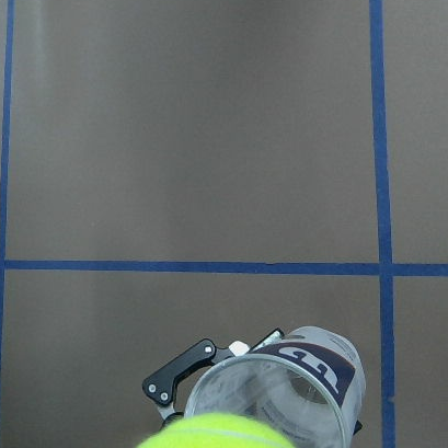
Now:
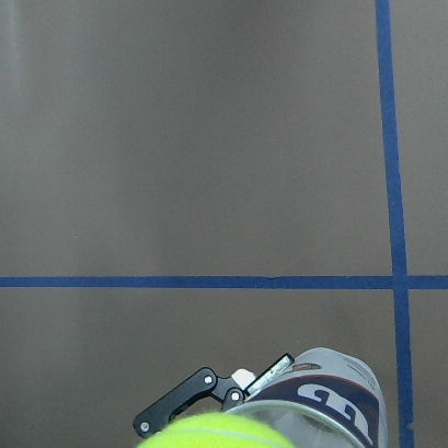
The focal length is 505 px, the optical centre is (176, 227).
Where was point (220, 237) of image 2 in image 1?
[224, 226]
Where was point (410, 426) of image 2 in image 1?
[391, 400]
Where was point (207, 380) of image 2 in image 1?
[207, 350]
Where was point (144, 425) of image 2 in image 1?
[151, 387]
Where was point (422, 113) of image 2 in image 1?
[409, 116]
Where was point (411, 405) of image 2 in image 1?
[392, 381]
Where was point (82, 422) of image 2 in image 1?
[96, 392]
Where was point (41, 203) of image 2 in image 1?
[61, 193]
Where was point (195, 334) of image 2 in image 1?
[199, 314]
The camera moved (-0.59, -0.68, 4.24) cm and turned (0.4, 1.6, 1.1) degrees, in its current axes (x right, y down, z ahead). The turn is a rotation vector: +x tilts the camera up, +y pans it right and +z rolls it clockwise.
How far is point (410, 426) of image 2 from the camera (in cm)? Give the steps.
Match in image 1: (391, 400)
Lens distortion: small
Without the rotation = (391, 400) rotated by (-0.4, -1.6, -1.1) degrees = (378, 398)
Disparity in x = 378 − 410 = -32 px
Pixels from centre = 378 − 176 = 202 px
Depth = (focal length × move right − pixels from centre × move ahead) ÷ disparity = (505 × (-0.59) − 202 × 4.24) ÷ (-32) = (-297.95 − 856.48) ÷ (-32) = -1154.43 ÷ (-32) = 36.1 cm
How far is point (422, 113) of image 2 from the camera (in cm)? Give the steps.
Match in image 1: (409, 116)
Lens distortion: small
Without the rotation = (409, 116) rotated by (-0.4, -1.6, -1.1) degrees = (390, 117)
Disparity in x = 390 − 422 = -32 px
Pixels from centre = 390 − 176 = 214 px
Depth = (focal length × move right − pixels from centre × move ahead) ÷ disparity = (505 × (-0.59) − 214 × 4.24) ÷ (-32) = (-297.95 − 907.36) ÷ (-32) = -1205.31 ÷ (-32) = 37.7 cm
